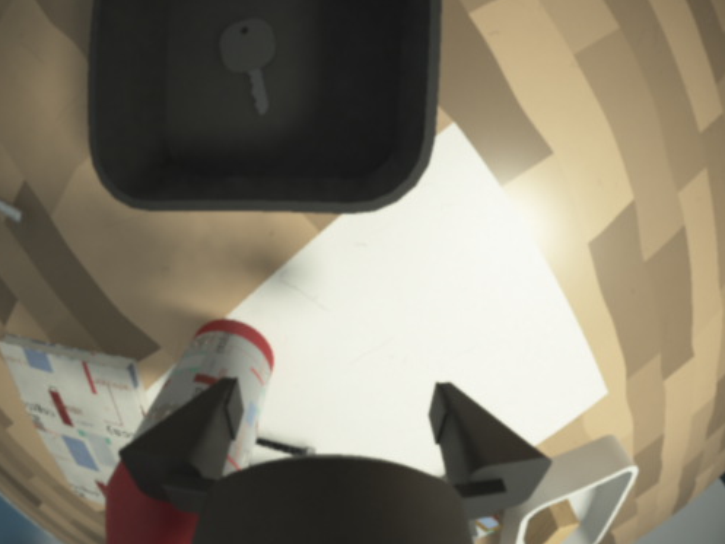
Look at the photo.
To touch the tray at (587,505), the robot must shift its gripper 11.9 in right, 11.2 in down and 2.8 in forward.
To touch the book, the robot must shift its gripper 8.3 in left, 3.8 in down and 2.6 in forward.
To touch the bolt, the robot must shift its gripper 1.5 in left, 4.7 in down and 2.8 in forward.
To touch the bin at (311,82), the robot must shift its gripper 0.5 in left, 4.5 in up and 3.3 in forward.
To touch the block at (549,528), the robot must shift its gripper 8.6 in right, 9.9 in down and 1.6 in forward.
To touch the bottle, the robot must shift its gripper 2.4 in left, 0.7 in down and 2.0 in back.
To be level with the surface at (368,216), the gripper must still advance 3.3 in.
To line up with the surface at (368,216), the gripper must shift right.
